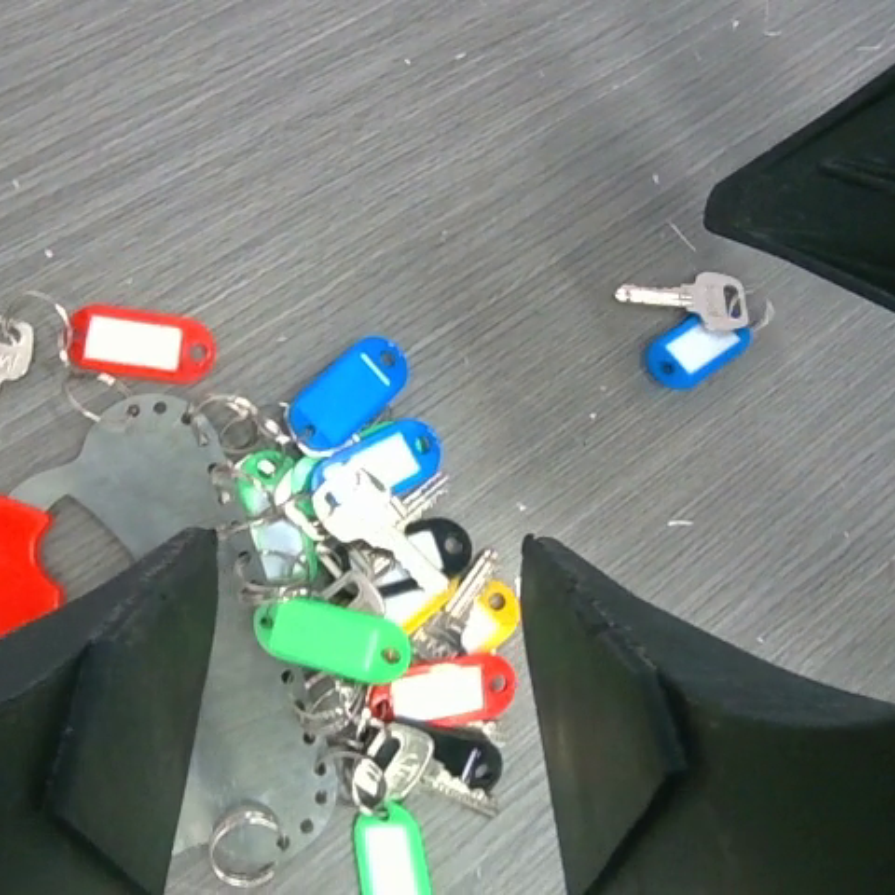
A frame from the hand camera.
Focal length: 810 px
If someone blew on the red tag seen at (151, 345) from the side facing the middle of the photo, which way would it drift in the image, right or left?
left

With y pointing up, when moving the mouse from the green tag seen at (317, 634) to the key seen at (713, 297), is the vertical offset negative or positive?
positive

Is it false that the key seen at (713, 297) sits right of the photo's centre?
no

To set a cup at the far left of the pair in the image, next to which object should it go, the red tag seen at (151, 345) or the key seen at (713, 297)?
the red tag

